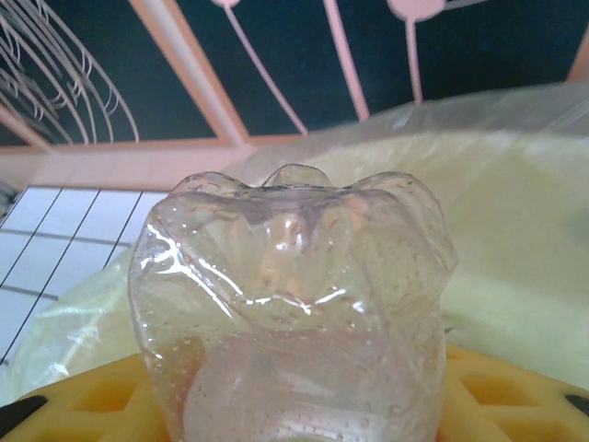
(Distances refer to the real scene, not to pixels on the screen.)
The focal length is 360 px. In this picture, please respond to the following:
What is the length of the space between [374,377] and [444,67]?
0.308 m

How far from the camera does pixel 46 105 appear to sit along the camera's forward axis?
0.475 m

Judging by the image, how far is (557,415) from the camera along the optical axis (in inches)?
2.24

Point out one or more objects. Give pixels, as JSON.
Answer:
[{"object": "crumpled clear plastic bottle", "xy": [294, 313]}]

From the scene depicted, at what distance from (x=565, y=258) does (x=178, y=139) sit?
1.435ft

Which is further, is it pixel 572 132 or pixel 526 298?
pixel 526 298

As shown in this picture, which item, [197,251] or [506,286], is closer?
[197,251]

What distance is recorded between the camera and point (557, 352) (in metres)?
0.197

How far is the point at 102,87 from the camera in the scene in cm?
42.1

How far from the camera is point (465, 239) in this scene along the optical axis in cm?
16.6

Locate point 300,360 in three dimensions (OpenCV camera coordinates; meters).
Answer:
(0.001, 0.023, 0.062)

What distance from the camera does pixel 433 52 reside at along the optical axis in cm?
29.3

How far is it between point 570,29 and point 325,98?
0.196 meters

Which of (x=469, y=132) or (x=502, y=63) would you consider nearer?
(x=469, y=132)

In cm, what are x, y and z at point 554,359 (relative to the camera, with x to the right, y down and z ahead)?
(14.6, 7.6, 20.2)

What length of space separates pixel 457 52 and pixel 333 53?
10.1 cm

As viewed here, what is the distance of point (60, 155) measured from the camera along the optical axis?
58.2 centimetres

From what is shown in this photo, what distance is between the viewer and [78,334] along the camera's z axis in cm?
12.8
